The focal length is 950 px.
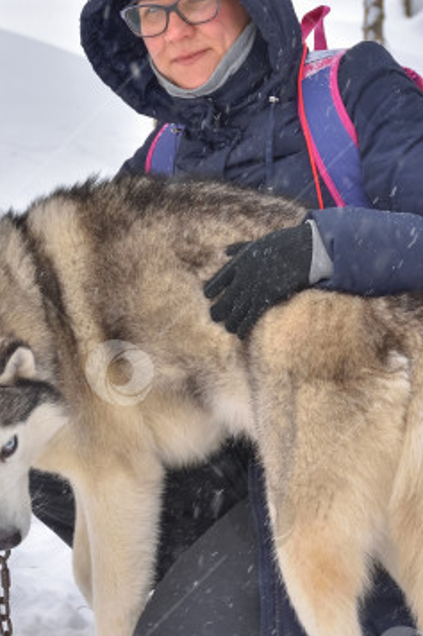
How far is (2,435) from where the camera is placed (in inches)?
106

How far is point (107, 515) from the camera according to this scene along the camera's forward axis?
2967 millimetres

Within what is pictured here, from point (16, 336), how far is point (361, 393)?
3.66 feet

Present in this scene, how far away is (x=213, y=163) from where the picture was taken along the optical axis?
320 cm

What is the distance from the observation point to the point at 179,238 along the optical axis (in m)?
2.83

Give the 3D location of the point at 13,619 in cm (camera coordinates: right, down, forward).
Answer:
(-71, 107, 345)

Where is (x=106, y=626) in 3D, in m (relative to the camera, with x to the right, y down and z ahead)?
(-0.32, 0.94, 2.96)

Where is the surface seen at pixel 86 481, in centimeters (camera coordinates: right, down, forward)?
(-39, 51, 299)

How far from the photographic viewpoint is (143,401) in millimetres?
2919

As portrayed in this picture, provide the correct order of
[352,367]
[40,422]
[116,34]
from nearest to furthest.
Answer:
[352,367]
[40,422]
[116,34]

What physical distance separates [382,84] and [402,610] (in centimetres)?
161

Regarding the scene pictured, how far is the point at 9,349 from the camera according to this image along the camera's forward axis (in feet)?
8.77

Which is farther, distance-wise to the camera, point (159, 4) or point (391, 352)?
point (159, 4)

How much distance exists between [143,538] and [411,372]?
110 centimetres

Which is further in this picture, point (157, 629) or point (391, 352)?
point (157, 629)

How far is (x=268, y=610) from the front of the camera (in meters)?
2.82

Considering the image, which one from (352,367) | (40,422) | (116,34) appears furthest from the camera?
(116,34)

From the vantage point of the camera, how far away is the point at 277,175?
9.83 ft

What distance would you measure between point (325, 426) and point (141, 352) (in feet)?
2.40

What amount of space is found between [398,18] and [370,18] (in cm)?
577

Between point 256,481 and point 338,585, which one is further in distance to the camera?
point 256,481

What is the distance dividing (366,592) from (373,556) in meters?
0.09

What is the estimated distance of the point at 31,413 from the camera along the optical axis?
2.73m
